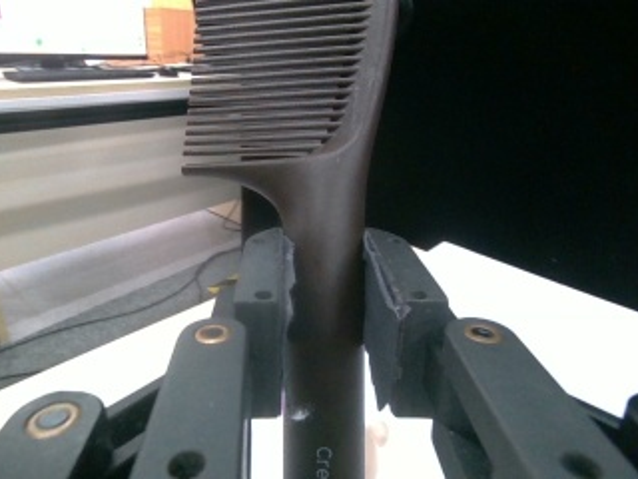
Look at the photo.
How much distance separates the camera from the surface at [633, 302]? No need to be exact.
Answer: about 67cm
What's the z-distance of the comb seen at [327, 248] from the camera? No need to be exact.
Answer: about 9cm
Estimate how far from the lens the surface at [433, 388] is. No need to be exact.
Answer: about 8cm
Compare the depth of the surface at [264, 214] and the surface at [375, 236]. Which is farther?
Answer: the surface at [264, 214]
Estimate depth: the surface at [230, 24]. No need to be exact.
Answer: about 9cm
